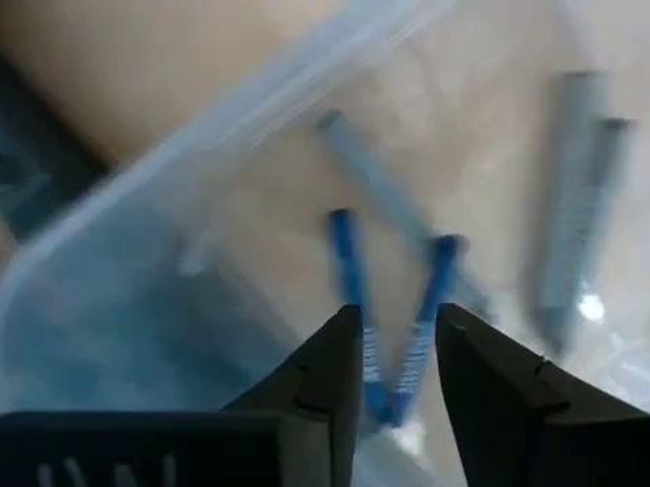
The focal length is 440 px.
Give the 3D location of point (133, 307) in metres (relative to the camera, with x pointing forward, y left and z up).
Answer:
(0.146, 0.062, -0.021)

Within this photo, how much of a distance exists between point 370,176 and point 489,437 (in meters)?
0.085

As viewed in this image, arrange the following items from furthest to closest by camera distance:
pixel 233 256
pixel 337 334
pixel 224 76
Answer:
pixel 233 256 > pixel 224 76 > pixel 337 334

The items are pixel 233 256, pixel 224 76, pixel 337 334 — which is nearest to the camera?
pixel 337 334

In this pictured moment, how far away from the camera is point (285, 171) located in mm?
132

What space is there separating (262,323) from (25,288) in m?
0.074

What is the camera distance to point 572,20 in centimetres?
11.8

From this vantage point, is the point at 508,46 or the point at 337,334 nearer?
the point at 337,334

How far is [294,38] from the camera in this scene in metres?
0.117

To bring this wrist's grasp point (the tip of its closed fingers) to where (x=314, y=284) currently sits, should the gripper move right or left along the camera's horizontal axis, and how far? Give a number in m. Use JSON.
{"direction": "left", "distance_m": 0.020}

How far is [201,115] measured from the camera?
0.407 feet

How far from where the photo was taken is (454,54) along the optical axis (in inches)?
4.75

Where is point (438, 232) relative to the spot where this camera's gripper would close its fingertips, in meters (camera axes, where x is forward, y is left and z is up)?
(0.034, -0.020, 0.024)

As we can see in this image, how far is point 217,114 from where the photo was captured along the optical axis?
124 millimetres

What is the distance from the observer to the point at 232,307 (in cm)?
14.9

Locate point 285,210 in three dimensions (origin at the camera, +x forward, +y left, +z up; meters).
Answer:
(0.136, 0.012, 0.010)

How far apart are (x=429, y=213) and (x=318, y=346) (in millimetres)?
76

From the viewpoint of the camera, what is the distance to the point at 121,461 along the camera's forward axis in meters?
0.037

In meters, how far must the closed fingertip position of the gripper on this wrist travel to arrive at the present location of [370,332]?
0.047

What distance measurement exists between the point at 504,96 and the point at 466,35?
0.021 meters

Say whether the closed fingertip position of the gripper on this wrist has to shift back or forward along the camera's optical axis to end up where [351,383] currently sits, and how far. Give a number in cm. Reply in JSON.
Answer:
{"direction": "back", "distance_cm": 2.3}

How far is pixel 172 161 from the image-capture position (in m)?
0.129

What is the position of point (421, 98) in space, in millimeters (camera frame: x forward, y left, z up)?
(125, -28, 42)

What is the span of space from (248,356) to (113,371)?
46 millimetres

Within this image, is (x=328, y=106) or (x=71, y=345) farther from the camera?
(x=71, y=345)

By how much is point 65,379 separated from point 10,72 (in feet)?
0.325

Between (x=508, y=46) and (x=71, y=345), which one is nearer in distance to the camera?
(x=508, y=46)
